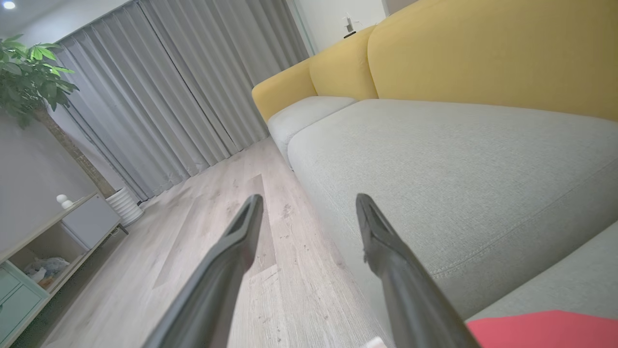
Kindly provide the distance between the spot at 374,79 and the spot at 244,144.
[A] 239 centimeters [B] 517 centimeters [C] 110 centimeters

[A] 239 centimeters

Where along the depth axis is the spot at 525,234, counting from the camera?
[A] 68 centimeters [B] 34 centimeters

[B] 34 centimeters

Guess how far the spot at 465,71 is from the lens.
[A] 73 centimeters [B] 38 centimeters [C] 20 centimeters

[A] 73 centimeters

Which is closer: the spot at 244,144, the spot at 374,79?
[A] the spot at 374,79 [B] the spot at 244,144

[A] the spot at 374,79

What distance is the spot at 207,161 from the camera at?
[A] 152 centimeters [B] 326 centimeters [C] 104 centimeters [D] 223 centimeters

[B] 326 centimeters

Could you check if the spot at 301,31 is closer to the camera than 200 centimeters?
[A] No [B] Yes

[A] No

From the camera, how far is the spot at 253,35?
[A] 758 centimeters [B] 469 centimeters [C] 290 centimeters [D] 180 centimeters

[C] 290 centimeters

